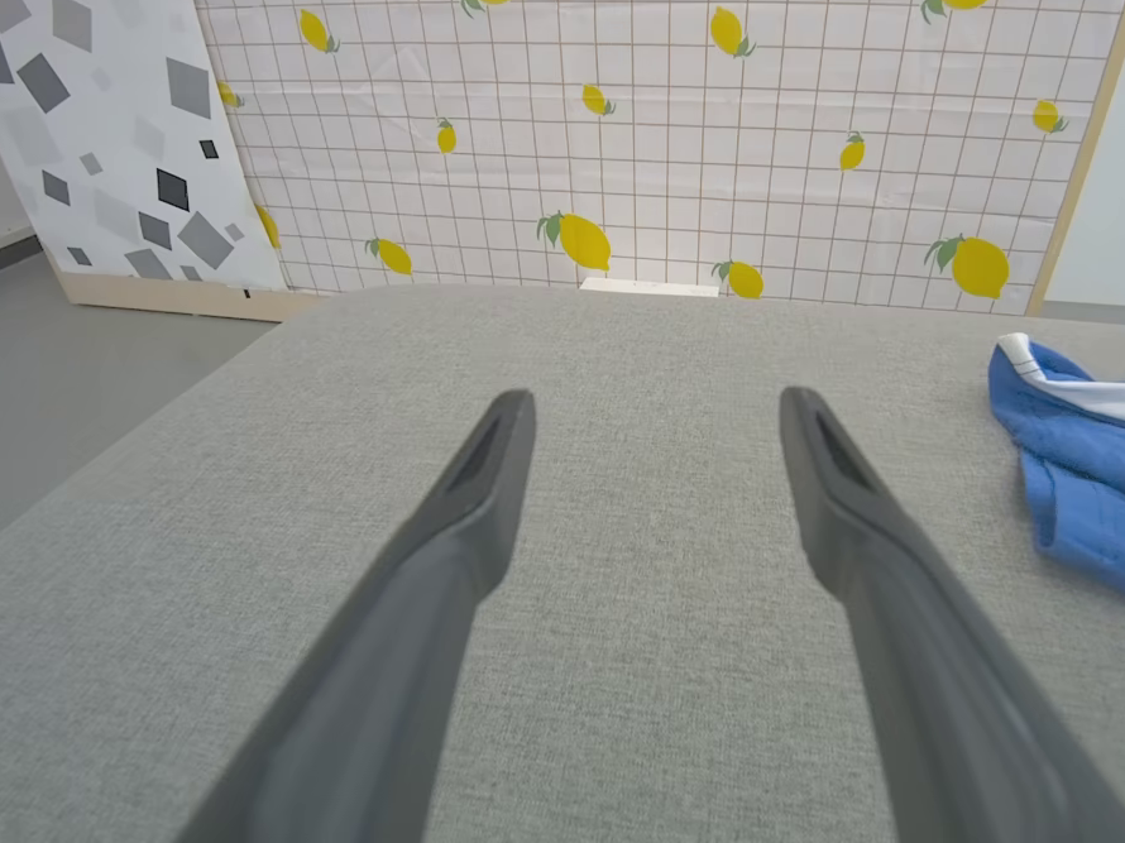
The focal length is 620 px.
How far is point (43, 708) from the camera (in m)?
0.207
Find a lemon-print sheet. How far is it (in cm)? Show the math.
Location: (765, 114)
Edges: (228, 108), (1088, 124)
Span in the image = sqrt((1088 - 228)^2 + (124 - 108)^2) = 860 px
Actual span ≈ 123.4 cm
Depth = focal length * actual span / span in the image = 620 * 123.4 / 860 = 89.0 cm
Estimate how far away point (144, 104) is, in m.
0.985
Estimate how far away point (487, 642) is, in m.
0.221
